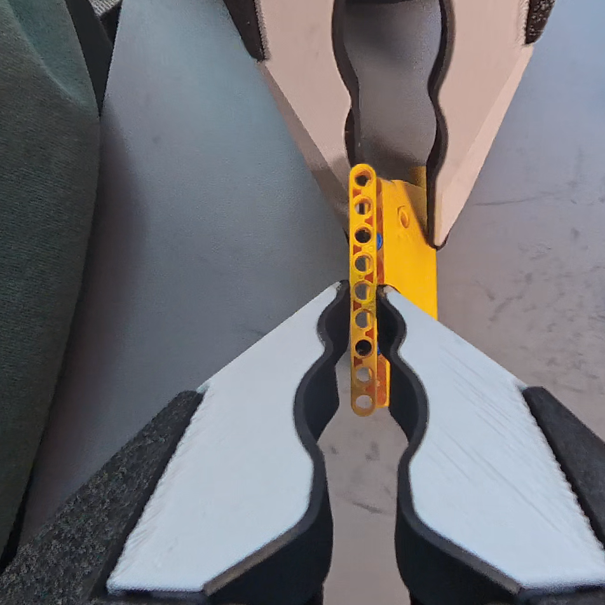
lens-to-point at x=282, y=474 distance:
78 millimetres
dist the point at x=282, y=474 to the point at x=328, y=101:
106 millimetres
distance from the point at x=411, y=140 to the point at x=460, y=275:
57 millimetres
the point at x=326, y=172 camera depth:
160 millimetres
